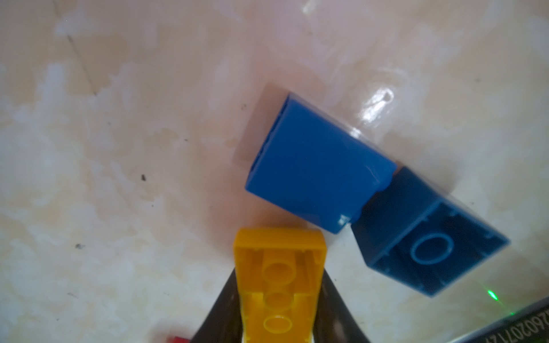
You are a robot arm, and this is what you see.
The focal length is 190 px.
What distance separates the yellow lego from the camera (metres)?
0.071 m
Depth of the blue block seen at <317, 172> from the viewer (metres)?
0.062 m
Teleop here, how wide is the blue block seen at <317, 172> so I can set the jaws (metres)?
0.040 m
